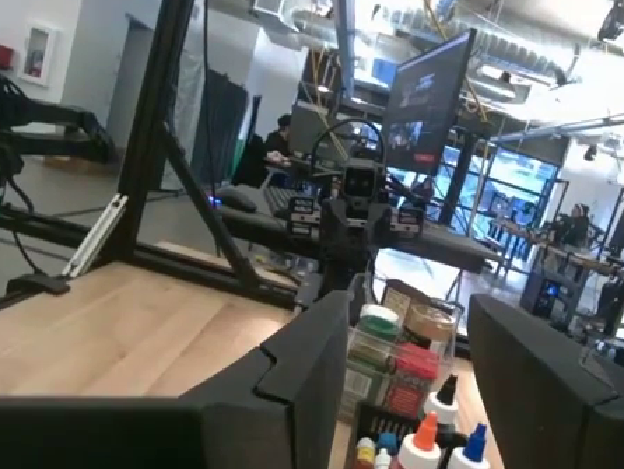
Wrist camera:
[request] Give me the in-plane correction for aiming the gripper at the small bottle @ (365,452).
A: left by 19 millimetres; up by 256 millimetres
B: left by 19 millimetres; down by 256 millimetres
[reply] B
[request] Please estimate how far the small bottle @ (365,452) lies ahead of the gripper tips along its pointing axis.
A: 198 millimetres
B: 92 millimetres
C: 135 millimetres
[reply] A
